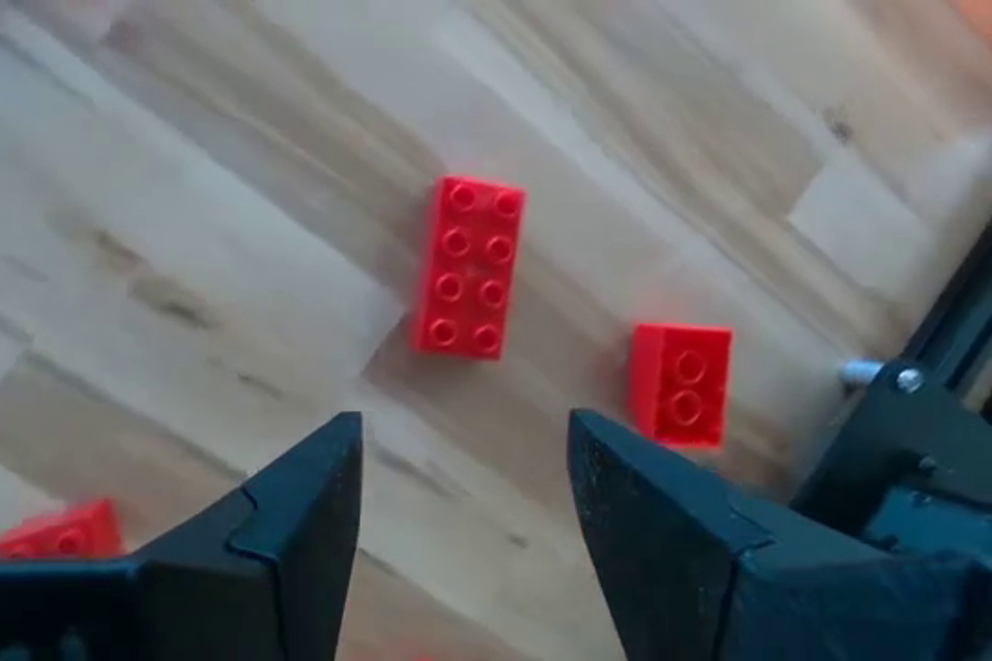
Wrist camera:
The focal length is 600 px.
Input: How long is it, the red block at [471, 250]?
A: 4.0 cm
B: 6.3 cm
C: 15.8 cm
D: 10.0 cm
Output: B: 6.3 cm
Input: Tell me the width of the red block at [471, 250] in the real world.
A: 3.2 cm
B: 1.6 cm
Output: A: 3.2 cm
